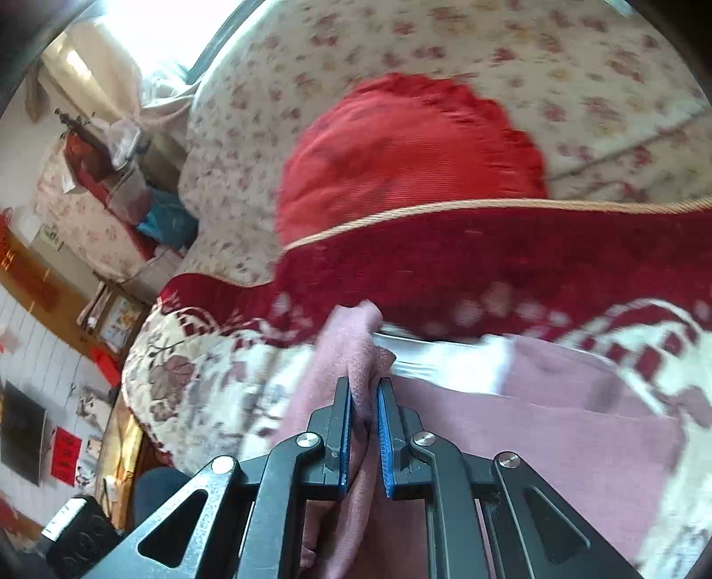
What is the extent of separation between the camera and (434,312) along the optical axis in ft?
0.748

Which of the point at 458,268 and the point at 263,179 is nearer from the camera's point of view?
the point at 458,268

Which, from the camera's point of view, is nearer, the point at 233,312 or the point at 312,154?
the point at 312,154

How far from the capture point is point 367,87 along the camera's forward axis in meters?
0.245

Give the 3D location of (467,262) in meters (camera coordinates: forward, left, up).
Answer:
(0.210, -0.089, 0.043)

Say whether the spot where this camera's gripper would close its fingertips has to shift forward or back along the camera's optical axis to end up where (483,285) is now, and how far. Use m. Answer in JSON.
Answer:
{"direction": "forward", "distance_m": 0.077}

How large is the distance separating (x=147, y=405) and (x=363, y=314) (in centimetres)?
65.7

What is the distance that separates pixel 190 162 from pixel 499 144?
85.0 cm

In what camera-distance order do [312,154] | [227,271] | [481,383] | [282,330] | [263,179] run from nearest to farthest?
[481,383] → [312,154] → [282,330] → [263,179] → [227,271]

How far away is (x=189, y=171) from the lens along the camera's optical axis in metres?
0.675

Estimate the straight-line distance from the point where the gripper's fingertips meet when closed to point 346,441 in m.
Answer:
0.052

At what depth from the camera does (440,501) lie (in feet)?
0.169

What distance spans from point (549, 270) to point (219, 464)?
242 mm

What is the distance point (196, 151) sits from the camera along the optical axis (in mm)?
583

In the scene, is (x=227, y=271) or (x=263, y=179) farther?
(x=227, y=271)

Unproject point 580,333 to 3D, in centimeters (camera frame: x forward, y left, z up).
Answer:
(15.8, -16.8, -1.4)

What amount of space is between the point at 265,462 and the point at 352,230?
239 millimetres

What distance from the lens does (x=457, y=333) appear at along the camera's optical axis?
218 mm

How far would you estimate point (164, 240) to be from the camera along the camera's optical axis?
3.025 ft

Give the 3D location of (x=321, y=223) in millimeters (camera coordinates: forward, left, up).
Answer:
(311, 44, 108)

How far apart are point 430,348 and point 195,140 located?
0.794 metres

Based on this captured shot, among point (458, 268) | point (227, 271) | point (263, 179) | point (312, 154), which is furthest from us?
point (227, 271)

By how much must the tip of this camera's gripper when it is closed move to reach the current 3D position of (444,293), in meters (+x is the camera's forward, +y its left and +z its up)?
(0.093, -0.071, 0.055)

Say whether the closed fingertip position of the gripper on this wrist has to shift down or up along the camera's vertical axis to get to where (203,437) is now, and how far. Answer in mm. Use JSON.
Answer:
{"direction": "down", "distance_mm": 155}

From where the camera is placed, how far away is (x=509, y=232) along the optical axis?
0.192 meters

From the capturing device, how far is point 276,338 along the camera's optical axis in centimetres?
35.4

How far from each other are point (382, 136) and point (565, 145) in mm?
206
